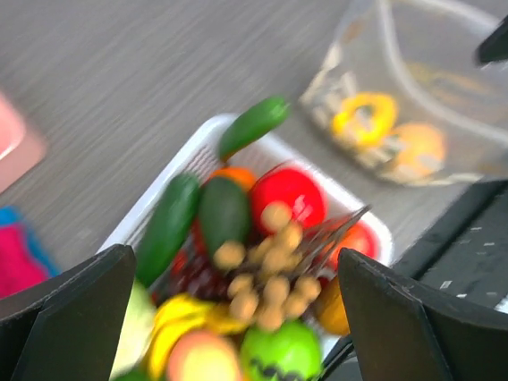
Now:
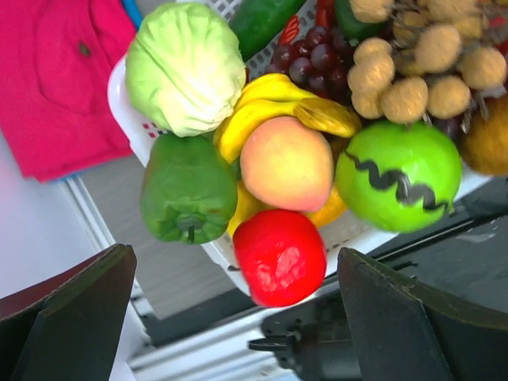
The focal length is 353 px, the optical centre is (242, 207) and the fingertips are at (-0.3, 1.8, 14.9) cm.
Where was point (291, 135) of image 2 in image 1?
[202, 348]
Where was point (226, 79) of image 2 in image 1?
[143, 326]
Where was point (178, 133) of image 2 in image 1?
[114, 377]
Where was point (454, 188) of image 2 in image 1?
[316, 363]
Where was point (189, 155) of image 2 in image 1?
out of view
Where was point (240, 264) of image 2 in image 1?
out of view
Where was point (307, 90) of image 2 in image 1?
[203, 299]
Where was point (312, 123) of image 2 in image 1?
[215, 330]
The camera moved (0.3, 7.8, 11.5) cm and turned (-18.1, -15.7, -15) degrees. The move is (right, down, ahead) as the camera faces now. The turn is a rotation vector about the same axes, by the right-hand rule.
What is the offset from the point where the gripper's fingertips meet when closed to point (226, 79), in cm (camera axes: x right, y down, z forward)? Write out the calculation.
In image 1: (143, 326)
Lens distortion: small
With the camera's turn undone = (143, 326) rotated by (18.1, 15.7, 15) degrees = (233, 194)
Disparity in y = 194 - 79 = 115 px
Pixels from centre = 194 - 207 = -13 px
Depth = (focal length * move down - pixels from centre * move ahead) / disparity = (353 * 7.8 - (-13) * 11.5) / 115 = (2753.4 - (-149.5)) / 115 = 2902.9 / 115 = 25.2 cm
Right of the camera = (x - centre x) * depth / focal length = (226 - 242) * 25.2 / 353 = -1.1 cm
Down from the camera = (y - centre y) * depth / focal length = (79 - 207) * 25.2 / 353 = -9.1 cm
Offset = (right, down, depth) - fingertips = (-1.1, -9.1, 25.2) - (-0.3, 1.8, 14.9) = (-0.8, -10.9, 10.3) cm
Between the fingers? no
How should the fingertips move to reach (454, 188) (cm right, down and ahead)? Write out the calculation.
In image 1: (316, 363)
Lens distortion: small
With the camera's turn undone = (316, 363) rotated by (18.1, 15.7, 15) degrees = (383, 276)
Disparity in y = 276 - 188 = 88 px
Pixels from centre = 276 - 207 = 69 px
Depth = (focal length * move down - pixels from centre * move ahead) / disparity = (353 * 7.8 - 69 * 11.5) / 88 = (2753.4 - 793.5) / 88 = 1959.9 / 88 = 22.3 cm
Right of the camera ~ 13.6 cm
Down from the camera ~ -1.2 cm
Offset = (right, down, depth) - fingertips = (13.6, -1.2, 22.3) - (-0.3, 1.8, 14.9) = (13.9, -3.0, 7.4) cm
Between the fingers? no
